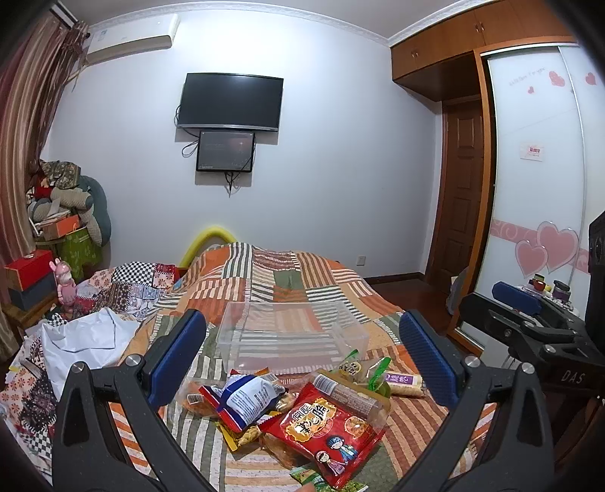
**Question:** distance camera the dark television @ (x=231, y=101)
Answer in a sentence.
**Answer:** Along the camera's viewing axis, the dark television @ (x=231, y=101) is 1.32 m out.

**Question:** Is the red snack bag @ (x=329, y=423) nearer than 0.33 m to the camera or not? Return a boolean.
**Answer:** true

**Question:** Is the blue-and-white bag @ (x=246, y=397) less than 0.12 m from the camera? Return a boolean.
**Answer:** false

**Question:** From this vantage point, how far off is the bed @ (x=287, y=280)? Answer in a sentence.
**Answer:** In this image, the depth of the bed @ (x=287, y=280) is roughly 0.83 m.

